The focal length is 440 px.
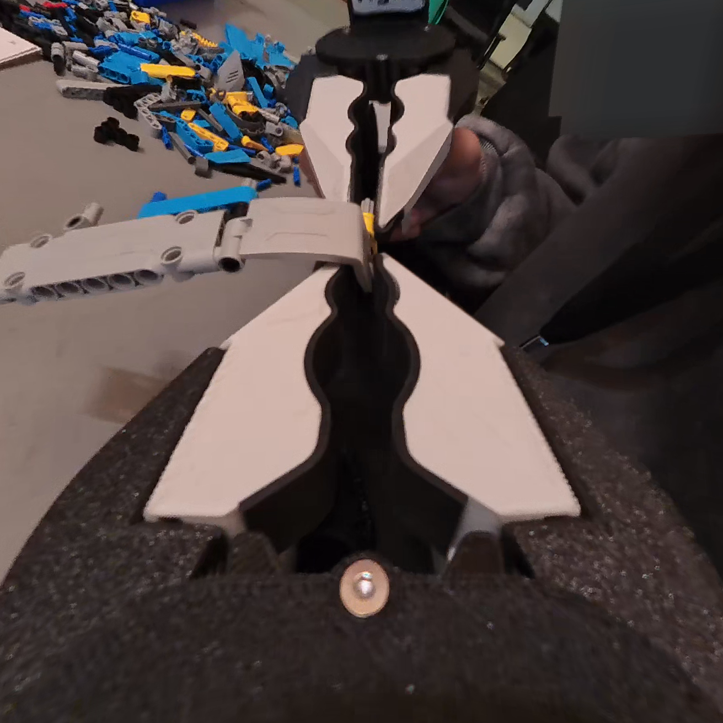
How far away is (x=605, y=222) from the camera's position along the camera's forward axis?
247mm

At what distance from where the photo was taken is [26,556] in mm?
64

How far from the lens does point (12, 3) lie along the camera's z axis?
294 millimetres

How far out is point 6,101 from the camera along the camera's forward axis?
250mm

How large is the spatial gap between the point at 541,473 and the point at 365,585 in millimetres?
32

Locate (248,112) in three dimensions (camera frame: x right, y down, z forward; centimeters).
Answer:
(-9.4, -20.9, 34.8)

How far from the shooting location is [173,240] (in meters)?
0.124

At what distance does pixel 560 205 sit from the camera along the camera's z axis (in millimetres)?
323

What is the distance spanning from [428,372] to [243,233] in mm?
69

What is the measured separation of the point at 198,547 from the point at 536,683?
0.139 feet

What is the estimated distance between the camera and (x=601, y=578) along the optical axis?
0.197 feet

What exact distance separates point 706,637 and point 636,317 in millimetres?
227

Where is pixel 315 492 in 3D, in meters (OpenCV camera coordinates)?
(-0.007, 0.020, 0.074)

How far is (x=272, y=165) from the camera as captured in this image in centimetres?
34.7

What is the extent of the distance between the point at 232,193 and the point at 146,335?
0.355 ft

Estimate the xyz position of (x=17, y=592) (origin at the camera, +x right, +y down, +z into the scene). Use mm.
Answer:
(-42, 27, 60)

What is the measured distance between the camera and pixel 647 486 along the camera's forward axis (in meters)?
0.070
